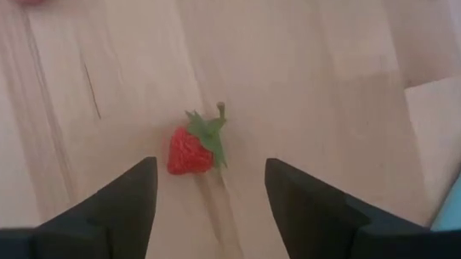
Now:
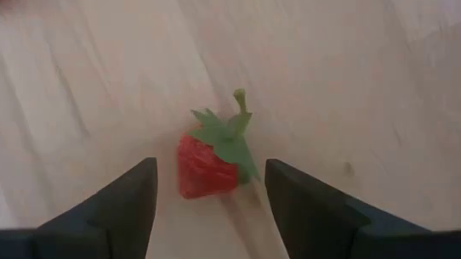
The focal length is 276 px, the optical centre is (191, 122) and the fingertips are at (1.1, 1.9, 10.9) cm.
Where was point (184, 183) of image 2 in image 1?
[173, 163]
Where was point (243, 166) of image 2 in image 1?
[216, 154]
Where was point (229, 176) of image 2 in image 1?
[206, 160]
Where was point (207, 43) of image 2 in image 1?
[199, 58]
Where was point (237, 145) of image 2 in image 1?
[214, 139]
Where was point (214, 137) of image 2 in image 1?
[200, 132]
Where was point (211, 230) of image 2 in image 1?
[186, 198]
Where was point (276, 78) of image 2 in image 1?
[245, 92]
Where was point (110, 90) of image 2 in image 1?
[122, 85]
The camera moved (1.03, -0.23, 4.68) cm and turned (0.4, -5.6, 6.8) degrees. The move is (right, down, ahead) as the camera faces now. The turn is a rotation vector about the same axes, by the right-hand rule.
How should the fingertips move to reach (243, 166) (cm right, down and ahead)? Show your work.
Same point in image 1: (216, 154)
Lens distortion: small, but the parallax is too slight for a reliable depth
Depth: about 11.9 cm
Right of the camera = (x - centre x) * depth / focal length = (243 - 191) * 11.9 / 276 = 2.2 cm
Down from the camera = (y - centre y) * depth / focal length = (166 - 122) * 11.9 / 276 = 1.9 cm
Offset = (right, down, depth) - fingertips = (2.2, 1.9, 11.9) - (1.1, 1.9, 10.9) = (1.1, 0.0, 1.0) cm
Is that point where the fingertips would close? maybe
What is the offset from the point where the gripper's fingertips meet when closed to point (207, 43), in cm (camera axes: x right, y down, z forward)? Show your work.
Same point in image 1: (199, 58)
Lens distortion: small, but the parallax is too slight for a reliable depth
Depth: about 13.5 cm
Right of the camera = (x - centre x) * depth / focal length = (207 - 191) * 13.5 / 276 = 0.8 cm
Down from the camera = (y - centre y) * depth / focal length = (43 - 122) * 13.5 / 276 = -3.9 cm
Offset = (right, down, depth) - fingertips = (0.8, -3.9, 13.5) - (1.1, 1.9, 10.9) = (-0.3, -5.8, 2.6) cm
Is that point where the fingertips would close? no
